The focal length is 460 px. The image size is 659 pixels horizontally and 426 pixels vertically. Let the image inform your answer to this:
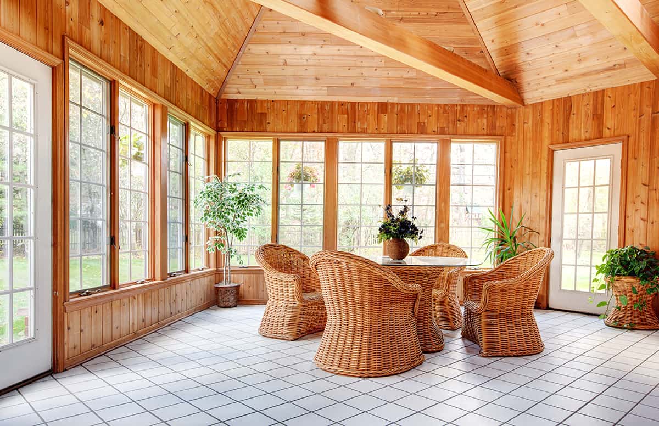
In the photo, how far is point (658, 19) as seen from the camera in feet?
14.7

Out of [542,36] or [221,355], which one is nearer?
[221,355]

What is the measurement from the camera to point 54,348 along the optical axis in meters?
3.21

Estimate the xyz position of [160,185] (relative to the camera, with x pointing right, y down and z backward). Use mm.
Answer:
(-1745, -286, -4754)

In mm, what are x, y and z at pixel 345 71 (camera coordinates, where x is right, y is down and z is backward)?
(208, -1891, -6148)

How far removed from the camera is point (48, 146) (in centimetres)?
316

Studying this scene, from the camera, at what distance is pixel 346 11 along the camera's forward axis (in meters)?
4.00

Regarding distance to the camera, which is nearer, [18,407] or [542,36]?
[18,407]

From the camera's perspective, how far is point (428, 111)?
21.0 ft

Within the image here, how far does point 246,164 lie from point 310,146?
3.06 ft

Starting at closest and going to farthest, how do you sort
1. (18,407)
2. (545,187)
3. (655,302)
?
(18,407), (655,302), (545,187)

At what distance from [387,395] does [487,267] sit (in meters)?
4.03

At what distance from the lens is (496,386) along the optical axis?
10.1 ft

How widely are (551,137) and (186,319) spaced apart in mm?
5182

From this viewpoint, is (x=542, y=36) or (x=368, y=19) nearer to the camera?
(x=368, y=19)

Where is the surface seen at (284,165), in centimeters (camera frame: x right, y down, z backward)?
(-63, -66, -646)

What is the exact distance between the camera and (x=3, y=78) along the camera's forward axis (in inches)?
111

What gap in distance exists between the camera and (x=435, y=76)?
5.87 m

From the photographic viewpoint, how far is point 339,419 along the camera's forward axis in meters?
2.53

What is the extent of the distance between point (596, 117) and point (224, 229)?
4833 mm

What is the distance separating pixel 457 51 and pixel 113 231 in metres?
4.64

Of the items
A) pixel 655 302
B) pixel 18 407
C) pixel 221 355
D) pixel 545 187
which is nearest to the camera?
pixel 18 407

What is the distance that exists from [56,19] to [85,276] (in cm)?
191
